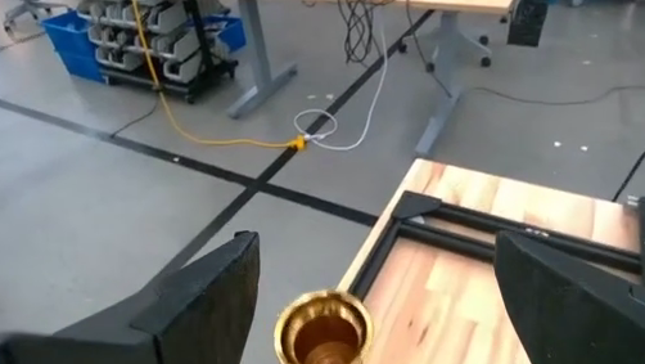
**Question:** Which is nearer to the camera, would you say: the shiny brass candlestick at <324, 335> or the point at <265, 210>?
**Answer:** The shiny brass candlestick at <324, 335>.

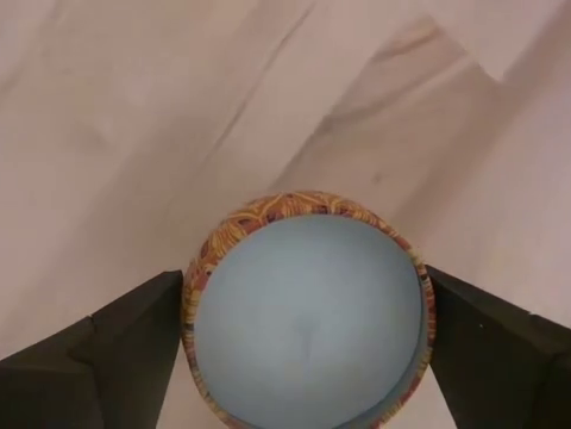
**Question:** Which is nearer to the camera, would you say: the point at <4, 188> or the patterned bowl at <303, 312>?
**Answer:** The patterned bowl at <303, 312>.

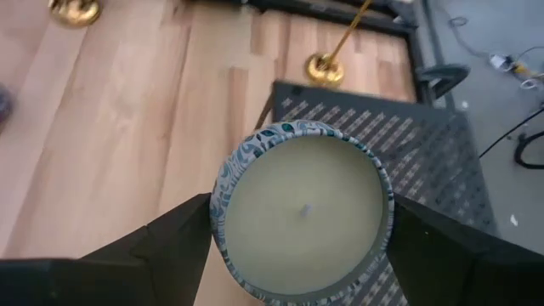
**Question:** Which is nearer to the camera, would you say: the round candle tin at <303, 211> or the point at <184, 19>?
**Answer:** The round candle tin at <303, 211>.

